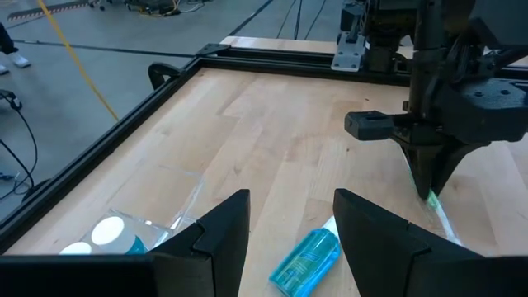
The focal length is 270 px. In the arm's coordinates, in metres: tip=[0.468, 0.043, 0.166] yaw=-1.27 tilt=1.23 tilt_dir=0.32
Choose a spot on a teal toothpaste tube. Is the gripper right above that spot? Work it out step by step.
Teal toothpaste tube: pixel (307, 260)
Going straight down, the gripper lands: below the picture
Gap right in the picture ≈ 0.017 m
Gap up in the picture ≈ 0.049 m
Picture right, in the arm's axes = (cos(yaw), sin(yaw)) = (cos(-1.27), sin(-1.27)) = (0.296, -0.955)
Picture up, in the arm's axes = (-sin(yaw), cos(yaw)) = (0.955, 0.296)
Move = gap right * picture right + gap up * picture up = 0.017 * (0.296, -0.955) + 0.049 * (0.955, 0.296) = (0.052, -0.002) m
Target = tip + move = (0.468, 0.043) + (0.052, -0.002) = (0.520, 0.041) m
Length of the move = sqrt(0.052^2 + (-0.002)^2) = 0.052 m
Lined up (within 0.02 m)? 0.052 >= 0.02, so no
